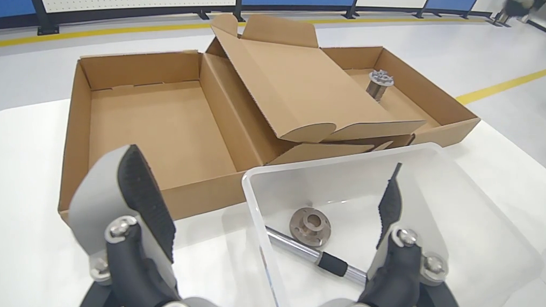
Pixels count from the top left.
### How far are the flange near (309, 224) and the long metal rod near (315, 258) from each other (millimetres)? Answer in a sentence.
The flange and the long metal rod sit about 44 mm from each other.

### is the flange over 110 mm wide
no

